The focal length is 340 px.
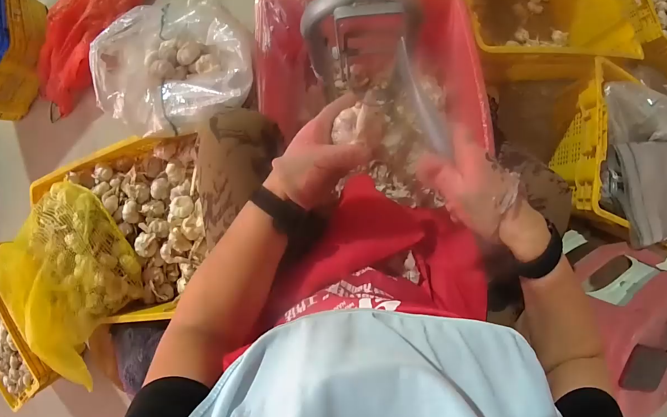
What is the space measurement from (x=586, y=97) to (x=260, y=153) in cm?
73.0

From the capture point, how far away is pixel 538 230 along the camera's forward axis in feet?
0.950

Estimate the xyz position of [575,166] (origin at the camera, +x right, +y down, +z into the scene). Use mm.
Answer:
(577, -117, 663)

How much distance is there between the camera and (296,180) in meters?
0.352

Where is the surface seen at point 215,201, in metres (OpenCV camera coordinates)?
(-0.143, -0.011, 0.398)

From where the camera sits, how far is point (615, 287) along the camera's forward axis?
49.2 centimetres

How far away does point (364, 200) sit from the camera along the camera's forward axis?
1.619 ft

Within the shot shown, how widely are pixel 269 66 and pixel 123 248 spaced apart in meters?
0.455

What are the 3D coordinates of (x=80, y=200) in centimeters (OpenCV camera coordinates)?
(-49.9, -3.1, 54.3)

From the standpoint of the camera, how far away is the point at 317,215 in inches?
18.10

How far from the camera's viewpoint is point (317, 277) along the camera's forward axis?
0.407 meters

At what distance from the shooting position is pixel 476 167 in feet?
0.989

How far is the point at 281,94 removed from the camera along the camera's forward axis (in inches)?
23.96

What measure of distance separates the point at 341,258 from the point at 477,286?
0.694 feet

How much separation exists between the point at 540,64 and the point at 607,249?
457 mm

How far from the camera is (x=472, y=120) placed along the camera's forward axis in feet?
1.911

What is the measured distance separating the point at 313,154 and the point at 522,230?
22.0 centimetres
